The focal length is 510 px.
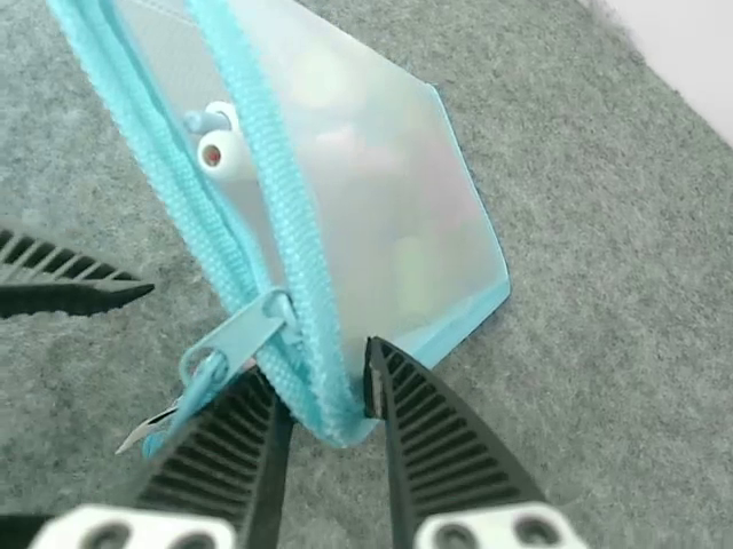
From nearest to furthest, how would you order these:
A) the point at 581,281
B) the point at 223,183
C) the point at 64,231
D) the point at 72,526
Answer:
1. the point at 72,526
2. the point at 223,183
3. the point at 64,231
4. the point at 581,281

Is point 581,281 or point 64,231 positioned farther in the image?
point 581,281

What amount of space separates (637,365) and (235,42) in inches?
10.41

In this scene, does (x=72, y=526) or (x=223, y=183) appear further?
(x=223, y=183)

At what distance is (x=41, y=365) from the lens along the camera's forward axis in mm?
216

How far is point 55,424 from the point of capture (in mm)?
210

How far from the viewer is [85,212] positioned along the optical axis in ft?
0.79

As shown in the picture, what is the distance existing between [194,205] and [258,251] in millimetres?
16

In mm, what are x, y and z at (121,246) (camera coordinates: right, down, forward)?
(-117, -13, 238)

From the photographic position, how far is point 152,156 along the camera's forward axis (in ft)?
0.34

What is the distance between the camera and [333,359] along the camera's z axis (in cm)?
11.9

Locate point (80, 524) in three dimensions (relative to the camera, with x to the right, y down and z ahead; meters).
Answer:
(-0.041, 0.035, 0.071)

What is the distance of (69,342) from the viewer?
221mm

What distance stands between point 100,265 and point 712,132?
15.22 inches

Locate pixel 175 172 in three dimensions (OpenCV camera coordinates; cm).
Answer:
(-4.1, -2.1, 10.5)

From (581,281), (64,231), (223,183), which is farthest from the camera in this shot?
(581,281)

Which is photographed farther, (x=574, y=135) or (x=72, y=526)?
(x=574, y=135)

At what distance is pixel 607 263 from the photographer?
30.0 centimetres

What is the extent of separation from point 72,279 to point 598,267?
26.2cm

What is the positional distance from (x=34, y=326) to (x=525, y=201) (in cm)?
25.2

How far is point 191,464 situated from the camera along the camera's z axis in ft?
0.29

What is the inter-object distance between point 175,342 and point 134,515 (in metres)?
0.17

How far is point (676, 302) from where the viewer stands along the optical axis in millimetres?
303
